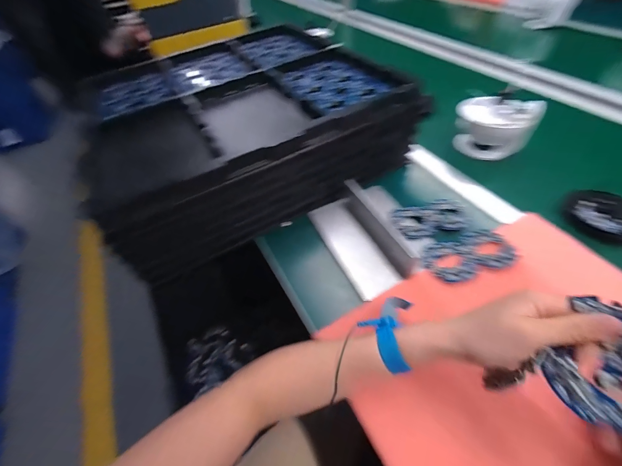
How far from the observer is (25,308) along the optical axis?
1.146 metres

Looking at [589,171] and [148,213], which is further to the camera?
[589,171]

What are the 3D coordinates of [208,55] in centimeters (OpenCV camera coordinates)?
(-24.0, -41.7, 64.6)

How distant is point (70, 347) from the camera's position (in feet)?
4.172

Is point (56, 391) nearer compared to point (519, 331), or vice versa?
point (519, 331)

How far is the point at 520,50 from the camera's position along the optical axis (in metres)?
1.021

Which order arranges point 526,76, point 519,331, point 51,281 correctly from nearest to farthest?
1. point 519,331
2. point 526,76
3. point 51,281

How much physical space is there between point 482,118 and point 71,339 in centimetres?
175.1

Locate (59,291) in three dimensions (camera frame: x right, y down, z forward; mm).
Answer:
(-1084, 253, 1189)

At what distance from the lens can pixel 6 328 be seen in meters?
1.106

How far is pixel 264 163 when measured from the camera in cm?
39.1

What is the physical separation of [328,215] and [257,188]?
0.422 ft

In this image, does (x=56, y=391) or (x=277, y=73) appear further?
(x=56, y=391)

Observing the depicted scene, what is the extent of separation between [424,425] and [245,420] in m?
0.186

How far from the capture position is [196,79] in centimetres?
59.2

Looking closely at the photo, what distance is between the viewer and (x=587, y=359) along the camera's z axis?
0.669ft

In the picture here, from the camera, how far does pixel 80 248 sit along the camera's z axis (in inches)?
47.56

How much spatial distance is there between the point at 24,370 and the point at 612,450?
5.772 feet

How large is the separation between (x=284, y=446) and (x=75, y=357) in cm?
134.6

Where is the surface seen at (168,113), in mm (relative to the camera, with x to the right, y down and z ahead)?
(-236, -198, 457)

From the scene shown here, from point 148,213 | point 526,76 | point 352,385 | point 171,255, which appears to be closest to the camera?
point 352,385

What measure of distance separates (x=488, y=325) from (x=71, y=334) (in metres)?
1.659

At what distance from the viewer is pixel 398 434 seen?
285 mm
